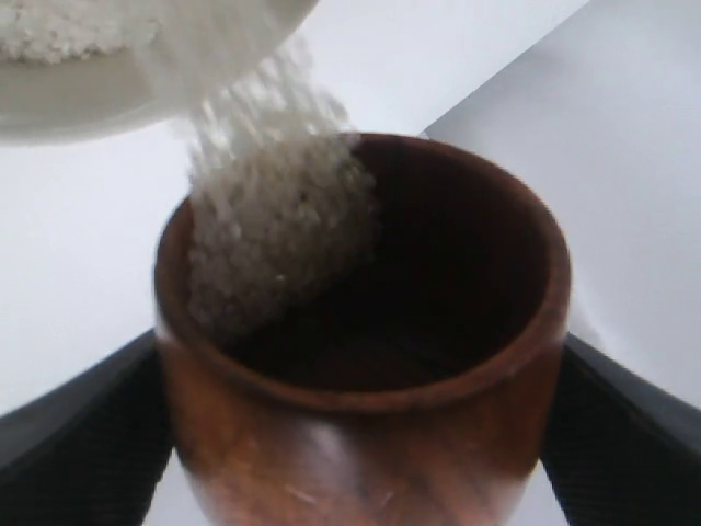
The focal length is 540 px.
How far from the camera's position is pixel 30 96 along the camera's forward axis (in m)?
0.12

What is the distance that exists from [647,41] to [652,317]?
0.727ft

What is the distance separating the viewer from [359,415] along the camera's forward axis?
67mm

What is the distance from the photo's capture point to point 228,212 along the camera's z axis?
0.340ft

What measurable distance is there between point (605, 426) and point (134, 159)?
209 millimetres

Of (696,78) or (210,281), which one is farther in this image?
(696,78)

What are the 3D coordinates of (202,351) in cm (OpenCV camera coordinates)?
(-2.1, 1.5, 7.5)

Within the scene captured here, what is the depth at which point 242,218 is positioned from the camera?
106 mm

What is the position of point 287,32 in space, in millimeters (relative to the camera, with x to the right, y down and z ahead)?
(-17, -57, 147)

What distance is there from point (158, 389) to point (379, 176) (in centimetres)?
6.3

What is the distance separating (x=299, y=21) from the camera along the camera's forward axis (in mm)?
146

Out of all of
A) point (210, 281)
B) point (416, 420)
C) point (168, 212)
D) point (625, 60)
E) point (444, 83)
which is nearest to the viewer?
point (416, 420)

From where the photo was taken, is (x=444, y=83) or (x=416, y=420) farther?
(x=444, y=83)

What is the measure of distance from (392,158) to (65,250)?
0.20m

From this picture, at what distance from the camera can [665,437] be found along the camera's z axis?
7.4 centimetres

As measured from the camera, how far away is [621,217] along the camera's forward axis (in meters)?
0.41

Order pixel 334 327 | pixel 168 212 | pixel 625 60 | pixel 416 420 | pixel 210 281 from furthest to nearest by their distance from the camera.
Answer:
pixel 625 60 > pixel 168 212 > pixel 334 327 > pixel 210 281 > pixel 416 420

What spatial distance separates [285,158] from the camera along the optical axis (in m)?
0.11

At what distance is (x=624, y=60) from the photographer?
43.9 cm

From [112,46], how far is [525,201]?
0.349ft

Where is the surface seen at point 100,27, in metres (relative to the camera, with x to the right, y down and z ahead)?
(-0.059, -0.051, 0.130)

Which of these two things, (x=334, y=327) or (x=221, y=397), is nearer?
(x=221, y=397)

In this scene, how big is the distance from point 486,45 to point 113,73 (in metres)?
0.28
